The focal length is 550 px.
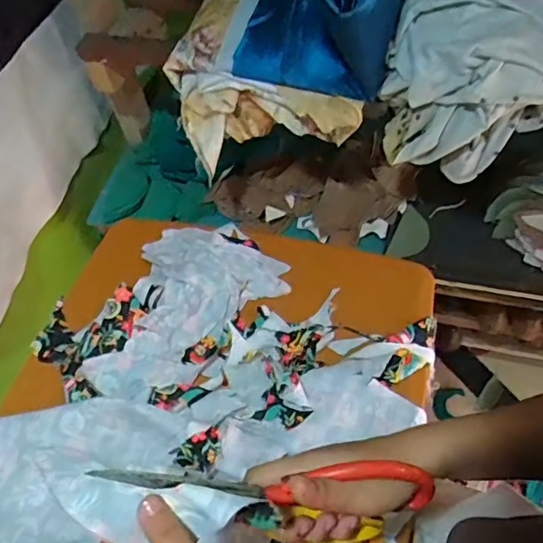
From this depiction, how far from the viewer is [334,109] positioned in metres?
0.651

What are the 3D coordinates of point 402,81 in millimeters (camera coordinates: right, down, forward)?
(153, -219, 640)

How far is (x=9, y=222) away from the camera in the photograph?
83.8 centimetres

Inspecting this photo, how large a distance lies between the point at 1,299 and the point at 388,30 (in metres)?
0.644

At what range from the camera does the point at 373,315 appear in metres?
0.778

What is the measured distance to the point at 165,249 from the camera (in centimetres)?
76.2

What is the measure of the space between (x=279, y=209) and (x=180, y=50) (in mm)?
296

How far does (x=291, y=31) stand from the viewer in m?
0.672

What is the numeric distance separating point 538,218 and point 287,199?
0.381 metres

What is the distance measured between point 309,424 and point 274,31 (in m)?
0.471

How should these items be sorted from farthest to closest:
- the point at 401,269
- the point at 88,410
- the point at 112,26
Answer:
the point at 112,26
the point at 401,269
the point at 88,410

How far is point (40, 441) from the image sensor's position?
59.8cm

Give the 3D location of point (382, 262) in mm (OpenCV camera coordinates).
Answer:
(148, -11, 726)

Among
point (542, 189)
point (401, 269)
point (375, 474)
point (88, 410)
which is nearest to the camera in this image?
point (375, 474)

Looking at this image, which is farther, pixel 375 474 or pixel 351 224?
pixel 351 224

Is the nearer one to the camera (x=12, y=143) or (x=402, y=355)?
(x=402, y=355)

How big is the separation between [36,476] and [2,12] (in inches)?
24.87

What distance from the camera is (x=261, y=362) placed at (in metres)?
0.639

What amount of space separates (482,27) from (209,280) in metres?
0.421

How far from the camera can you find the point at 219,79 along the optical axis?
67.8 centimetres

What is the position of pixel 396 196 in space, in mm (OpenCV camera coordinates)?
(202, -120, 884)

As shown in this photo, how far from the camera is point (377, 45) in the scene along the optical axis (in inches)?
24.08

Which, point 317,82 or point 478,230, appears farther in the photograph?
point 478,230
